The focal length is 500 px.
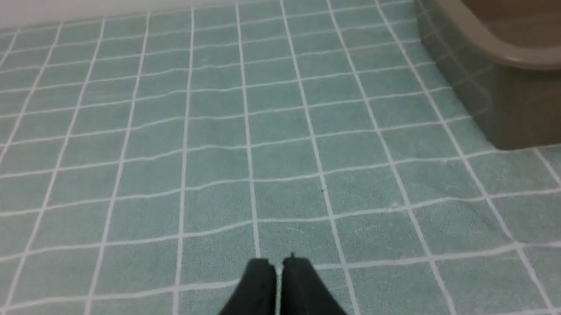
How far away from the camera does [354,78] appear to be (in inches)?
16.67

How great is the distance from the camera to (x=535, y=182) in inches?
12.55

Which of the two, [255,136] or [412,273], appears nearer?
[412,273]

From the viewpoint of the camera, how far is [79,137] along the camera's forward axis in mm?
389

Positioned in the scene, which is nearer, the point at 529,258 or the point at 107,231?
the point at 529,258

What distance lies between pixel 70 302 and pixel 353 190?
0.593ft

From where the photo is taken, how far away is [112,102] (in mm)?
423

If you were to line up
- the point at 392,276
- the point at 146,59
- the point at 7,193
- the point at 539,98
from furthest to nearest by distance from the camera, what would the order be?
the point at 146,59 > the point at 7,193 > the point at 539,98 > the point at 392,276

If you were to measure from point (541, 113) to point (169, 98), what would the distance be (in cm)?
27.4

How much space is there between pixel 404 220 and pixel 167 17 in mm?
355

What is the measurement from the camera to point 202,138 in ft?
1.236

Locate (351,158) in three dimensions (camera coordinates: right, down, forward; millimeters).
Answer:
(49, 0, 348)

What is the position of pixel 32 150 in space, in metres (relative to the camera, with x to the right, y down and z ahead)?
(-0.189, -0.006, 0.381)

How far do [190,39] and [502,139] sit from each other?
30.2 cm

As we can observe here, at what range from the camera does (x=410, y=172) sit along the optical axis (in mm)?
333

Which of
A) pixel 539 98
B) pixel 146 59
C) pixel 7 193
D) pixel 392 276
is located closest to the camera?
pixel 392 276

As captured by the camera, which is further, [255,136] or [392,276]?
[255,136]

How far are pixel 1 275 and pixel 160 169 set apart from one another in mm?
117

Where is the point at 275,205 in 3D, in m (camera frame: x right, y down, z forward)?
(-0.003, 0.031, 0.318)

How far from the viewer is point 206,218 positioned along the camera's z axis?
31.4cm

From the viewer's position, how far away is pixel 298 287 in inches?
3.85

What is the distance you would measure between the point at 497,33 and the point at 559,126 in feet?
0.526

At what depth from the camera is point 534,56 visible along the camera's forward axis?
26.7 cm
